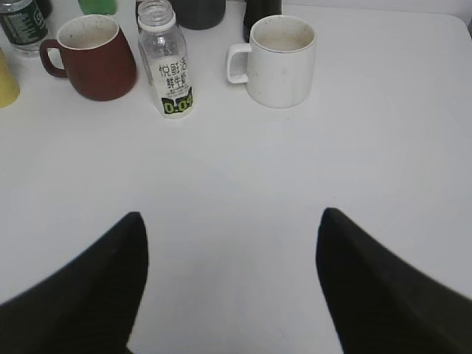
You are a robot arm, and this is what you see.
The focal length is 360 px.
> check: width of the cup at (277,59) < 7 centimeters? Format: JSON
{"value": false}
